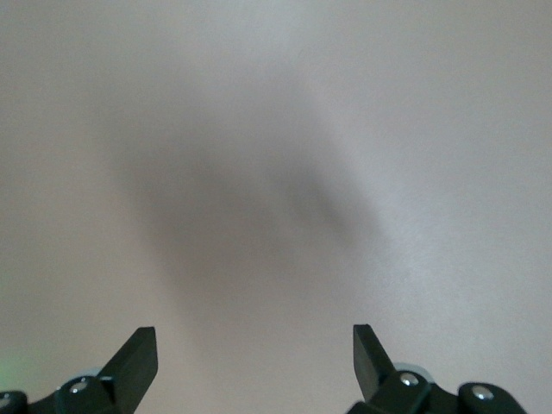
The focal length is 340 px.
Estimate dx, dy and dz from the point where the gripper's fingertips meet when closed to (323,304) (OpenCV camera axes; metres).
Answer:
(0.063, 0.052, 0.225)

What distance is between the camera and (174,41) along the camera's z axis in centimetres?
43.4

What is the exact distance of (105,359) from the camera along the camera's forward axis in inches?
17.76

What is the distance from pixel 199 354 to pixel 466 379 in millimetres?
309

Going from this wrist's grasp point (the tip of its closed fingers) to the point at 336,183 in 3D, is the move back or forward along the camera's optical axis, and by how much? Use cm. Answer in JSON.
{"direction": "forward", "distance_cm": 22.0}

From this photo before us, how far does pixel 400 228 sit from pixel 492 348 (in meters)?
0.15

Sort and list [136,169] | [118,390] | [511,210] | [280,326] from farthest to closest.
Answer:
1. [136,169]
2. [280,326]
3. [511,210]
4. [118,390]

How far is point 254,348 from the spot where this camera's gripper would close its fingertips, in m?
0.27

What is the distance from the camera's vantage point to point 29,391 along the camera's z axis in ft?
1.56

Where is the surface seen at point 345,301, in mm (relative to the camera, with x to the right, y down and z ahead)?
(77, 107, 383)

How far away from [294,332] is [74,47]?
0.49 m

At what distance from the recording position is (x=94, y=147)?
1.522 ft

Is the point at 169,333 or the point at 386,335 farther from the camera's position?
the point at 169,333

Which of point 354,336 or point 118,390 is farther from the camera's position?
point 354,336

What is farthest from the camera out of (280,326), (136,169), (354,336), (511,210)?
(136,169)

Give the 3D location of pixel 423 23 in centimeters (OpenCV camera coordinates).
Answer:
(16.1, -20.4, 36.5)

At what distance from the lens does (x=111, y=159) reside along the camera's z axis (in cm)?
45.9

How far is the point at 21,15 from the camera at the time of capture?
19.13 inches

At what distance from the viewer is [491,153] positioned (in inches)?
13.70

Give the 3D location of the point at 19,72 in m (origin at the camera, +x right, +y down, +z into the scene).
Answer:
(-0.382, -0.201, 0.488)

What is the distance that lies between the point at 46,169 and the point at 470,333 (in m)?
0.59

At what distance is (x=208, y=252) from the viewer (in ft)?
1.39

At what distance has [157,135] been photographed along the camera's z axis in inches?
17.37

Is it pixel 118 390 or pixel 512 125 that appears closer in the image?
pixel 118 390

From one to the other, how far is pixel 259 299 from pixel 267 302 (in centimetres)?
1.1

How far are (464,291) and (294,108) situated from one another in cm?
27.8

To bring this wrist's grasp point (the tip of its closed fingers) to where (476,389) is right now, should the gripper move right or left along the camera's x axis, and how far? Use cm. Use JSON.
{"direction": "right", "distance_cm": 6.9}
